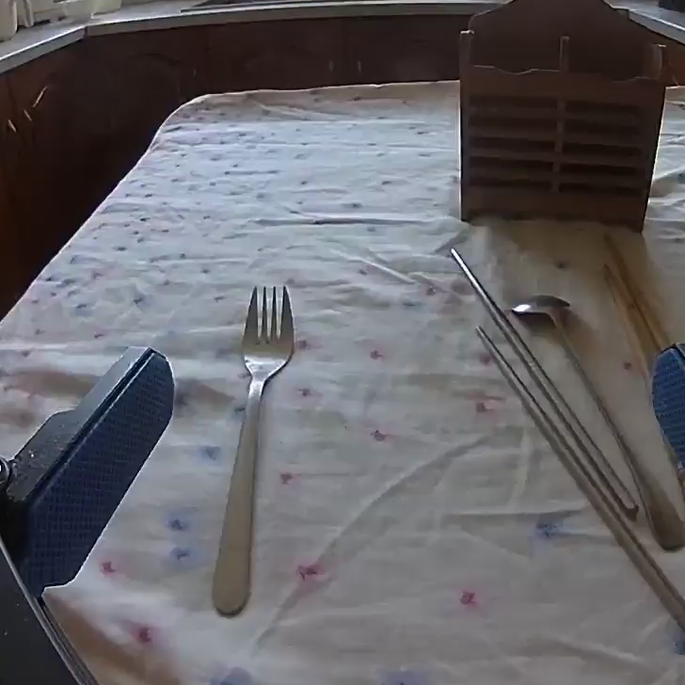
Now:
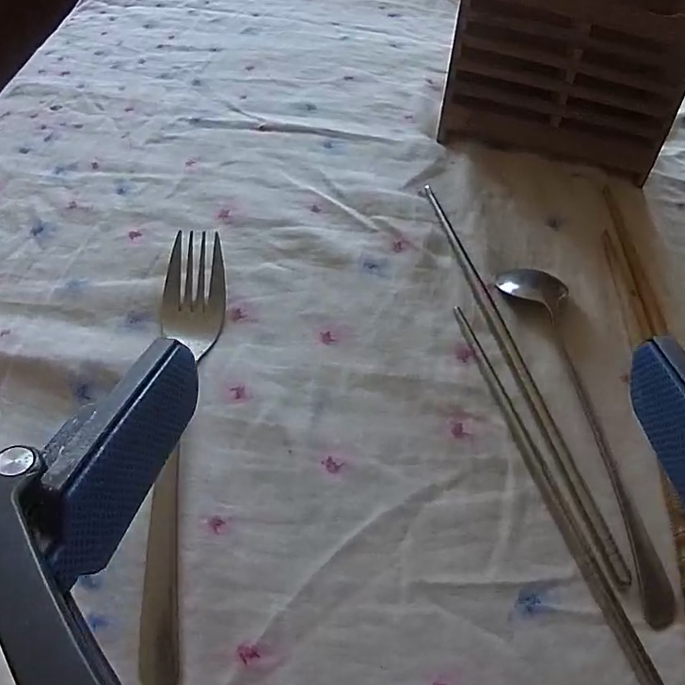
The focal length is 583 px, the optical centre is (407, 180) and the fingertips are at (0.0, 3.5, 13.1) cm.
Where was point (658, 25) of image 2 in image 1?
[622, 91]
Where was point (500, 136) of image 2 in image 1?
[513, 209]
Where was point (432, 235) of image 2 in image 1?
[457, 281]
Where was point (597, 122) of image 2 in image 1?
[588, 181]
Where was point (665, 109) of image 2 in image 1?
[643, 160]
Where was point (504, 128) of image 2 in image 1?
[515, 201]
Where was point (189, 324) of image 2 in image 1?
[266, 352]
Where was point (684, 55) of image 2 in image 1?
[650, 111]
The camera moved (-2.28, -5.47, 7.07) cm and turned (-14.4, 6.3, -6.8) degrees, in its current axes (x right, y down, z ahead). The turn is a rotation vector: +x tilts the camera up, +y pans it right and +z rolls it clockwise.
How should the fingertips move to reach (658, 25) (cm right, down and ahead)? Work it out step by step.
Match in image 1: (622, 91)
Lens distortion: too large to triangulate
Depth by eye ~ 29.7 cm
Right of the camera ~ 14.1 cm
Down from the camera ~ -8.7 cm
Offset = (right, down, depth) - fingertips = (14.1, -8.7, 29.7) - (0.0, 3.5, 13.1) = (14.1, -12.2, 16.6) cm
Would the fingertips close on that exact spot? no
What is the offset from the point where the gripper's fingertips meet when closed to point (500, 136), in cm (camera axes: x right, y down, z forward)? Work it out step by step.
Match in image 1: (513, 209)
Lens distortion: small
Without the rotation = (513, 209) rotated by (14.4, -6.3, 6.8) degrees = (453, 70)
Parallax in y = 70 - 136 = -66 px
Pixels from centre = 70 - 180 = -110 px
Depth = (focal length * move down - pixels from centre * move ahead) / parallax = (583 * (-5.47) - (-110) * 7.07) / (-66) = (-3189.01 - (-777.7)) / (-66) = -2411.31 / (-66) = 36.5 cm
Right of the camera = (x - centre x) * depth / focal length = (500 - 407) * 36.5 / 583 = 5.8 cm
Down from the camera = (y - centre y) * depth / focal length = (136 - 180) * 36.5 / 583 = -2.8 cm
Offset = (right, down, depth) - fingertips = (5.8, -2.8, 36.5) - (0.0, 3.5, 13.1) = (5.8, -6.3, 23.4) cm
Would the fingertips close on that exact spot? no
